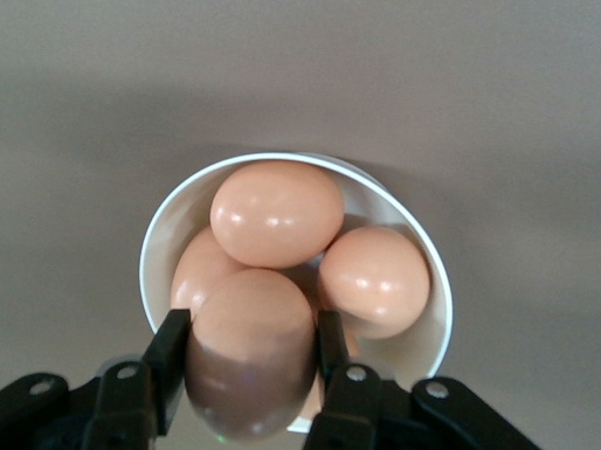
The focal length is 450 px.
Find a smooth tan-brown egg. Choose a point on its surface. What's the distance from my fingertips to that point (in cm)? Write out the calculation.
Where the fingertips would meet: pixel (256, 336), depth ≈ 16.4 cm
Smooth tan-brown egg: pixel (250, 345), depth ≈ 12.9 cm
Forward = object depth - fingertip depth = 12.9 - 16.4 = -3.5 cm
Right of the fingertips ≈ 0.1 cm
Down from the fingertips ≈ -1.0 cm
Distance = √(forward² + right² + down²) = √((-3.5)² + 0.1² + (-1.0)²) = 3.6 cm
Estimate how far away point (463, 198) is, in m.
0.187
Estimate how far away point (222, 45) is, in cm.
19.3
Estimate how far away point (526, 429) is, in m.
0.212
